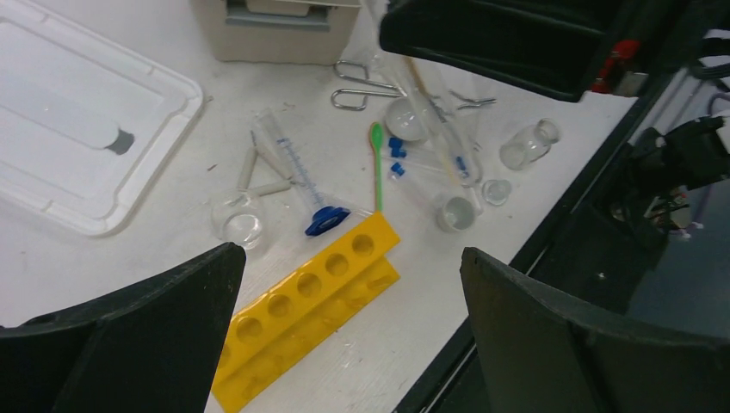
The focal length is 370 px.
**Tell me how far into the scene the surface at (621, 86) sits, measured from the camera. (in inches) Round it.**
5 in

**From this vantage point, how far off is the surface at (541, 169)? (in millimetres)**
544 mm

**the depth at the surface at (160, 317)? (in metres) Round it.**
0.09 m

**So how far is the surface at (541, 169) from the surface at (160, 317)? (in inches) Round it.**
22 in

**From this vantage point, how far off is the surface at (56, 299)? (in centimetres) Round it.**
37 cm

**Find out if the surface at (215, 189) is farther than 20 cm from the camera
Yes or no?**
yes

